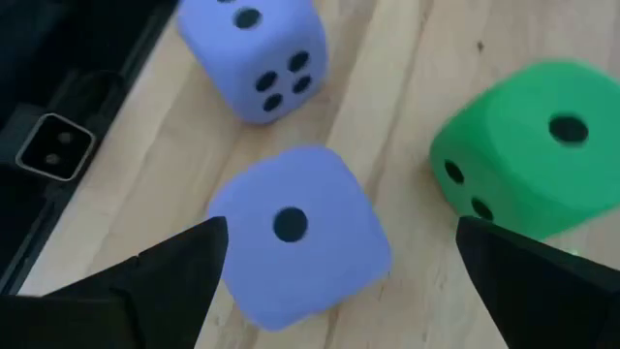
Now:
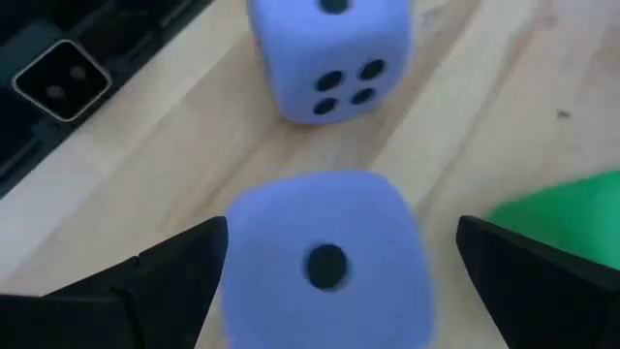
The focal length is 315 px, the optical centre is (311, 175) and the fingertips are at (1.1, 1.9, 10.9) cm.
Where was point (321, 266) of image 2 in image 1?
[286, 225]
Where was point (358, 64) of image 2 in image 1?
[285, 60]
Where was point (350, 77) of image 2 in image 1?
[282, 72]
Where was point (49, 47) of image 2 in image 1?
[37, 122]
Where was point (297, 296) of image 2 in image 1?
[274, 250]
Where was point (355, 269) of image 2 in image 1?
[312, 222]
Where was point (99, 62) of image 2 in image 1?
[79, 124]
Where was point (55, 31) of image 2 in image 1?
[37, 109]
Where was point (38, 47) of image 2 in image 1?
[28, 125]
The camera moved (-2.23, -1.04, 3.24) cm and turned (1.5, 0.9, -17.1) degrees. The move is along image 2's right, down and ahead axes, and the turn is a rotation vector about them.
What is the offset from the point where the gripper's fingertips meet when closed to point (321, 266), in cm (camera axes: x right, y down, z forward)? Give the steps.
In image 1: (286, 225)
Lens distortion: small
Corrected for the turn = (286, 225) rotated by (-1.5, -0.9, 17.1) degrees = (266, 223)
Shift in x = 266 - 321 = -55 px
Pixels from centre = 266 - 311 = -45 px
Depth = (focal length × move right - pixels from centre × move ahead) / shift = (315 × (-2.23) - (-45) × 3.24) / (-55) = (-702.45 - (-145.8)) / (-55) = -556.65 / (-55) = 10.1 cm
Right of the camera = (x - centre x) × depth / focal length = (321 - 311) × 10.1 / 315 = 0.3 cm
Down from the camera = (y - centre y) × depth / focal length = (266 - 175) × 10.1 / 315 = 2.9 cm
From the fingertips = (right, down, depth) - fingertips = (0.3, 2.9, 10.1) - (1.1, 1.9, 10.9) = (-0.8, 1.0, -0.8) cm
Would closing now pinch that exact spot? yes
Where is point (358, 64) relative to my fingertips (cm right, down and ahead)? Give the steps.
In image 1: (285, 60)
Lens distortion: small
Corrected for the turn = (285, 60) rotated by (-1.5, -0.9, 17.1) degrees = (314, 66)
Shift in x = 314 - 358 = -44 px
Pixels from centre = 314 - 311 = 3 px
Depth = (focal length × move right - pixels from centre × move ahead) / shift = (315 × (-2.23) - 3 × 3.24) / (-44) = (-702.45 - 9.72) / (-44) = -712.17 / (-44) = 16.2 cm
Right of the camera = (x - centre x) × depth / focal length = (358 - 311) × 16.2 / 315 = 2.4 cm
Down from the camera = (y - centre y) × depth / focal length = (64 - 175) × 16.2 / 315 = -5.7 cm
From the fingertips = (right, down, depth) - fingertips = (2.4, -5.7, 16.2) - (1.1, 1.9, 10.9) = (1.3, -7.6, 5.3) cm
Would closing now pinch that exact spot? no
